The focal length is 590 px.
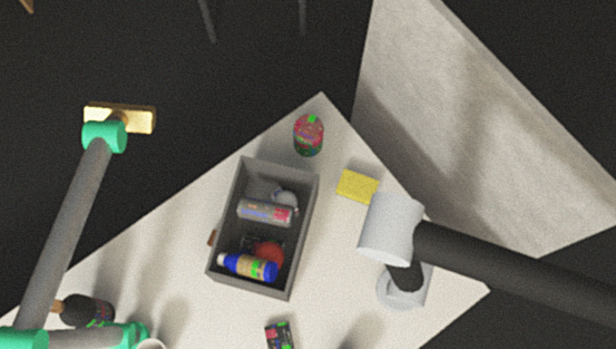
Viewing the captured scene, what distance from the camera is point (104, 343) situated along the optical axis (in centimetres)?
118.8

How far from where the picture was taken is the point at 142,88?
2.446 metres

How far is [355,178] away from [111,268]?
68.3 cm

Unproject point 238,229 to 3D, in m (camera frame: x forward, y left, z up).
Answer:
(1.559, 0.183, -0.145)

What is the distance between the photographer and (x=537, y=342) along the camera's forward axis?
84.91 inches

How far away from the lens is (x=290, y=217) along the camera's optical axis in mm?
1401

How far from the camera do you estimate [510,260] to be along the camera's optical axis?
0.934 metres

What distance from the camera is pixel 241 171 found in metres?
1.460

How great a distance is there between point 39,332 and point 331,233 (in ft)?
2.750

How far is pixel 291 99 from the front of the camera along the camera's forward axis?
2432 millimetres

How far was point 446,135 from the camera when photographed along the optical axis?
1566mm

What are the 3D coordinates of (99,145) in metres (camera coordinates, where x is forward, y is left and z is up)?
(1.062, 0.380, 0.053)

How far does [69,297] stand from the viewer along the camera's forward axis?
1.298 metres

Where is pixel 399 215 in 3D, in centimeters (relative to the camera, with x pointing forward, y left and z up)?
(91.5, -13.9, -6.3)

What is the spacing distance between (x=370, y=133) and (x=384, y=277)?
69.8cm
